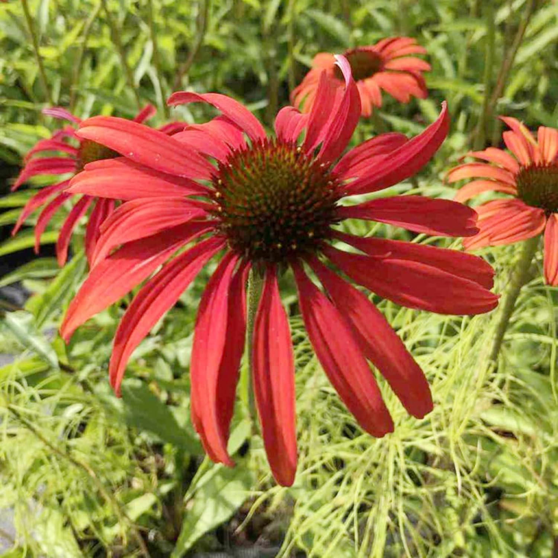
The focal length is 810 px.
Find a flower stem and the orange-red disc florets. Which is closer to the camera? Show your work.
Flower stem: pixel (514, 292), depth ~ 24.0 cm
Orange-red disc florets: pixel (274, 201), depth ~ 20.8 cm
Comparison: 20.8 < 24.0
Closer: orange-red disc florets
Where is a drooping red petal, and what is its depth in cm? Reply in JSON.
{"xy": [275, 382], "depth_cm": 17.8}
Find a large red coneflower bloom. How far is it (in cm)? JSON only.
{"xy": [272, 240], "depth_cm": 20.5}
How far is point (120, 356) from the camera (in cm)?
18.4
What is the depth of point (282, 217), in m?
0.206
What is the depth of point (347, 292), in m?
0.194
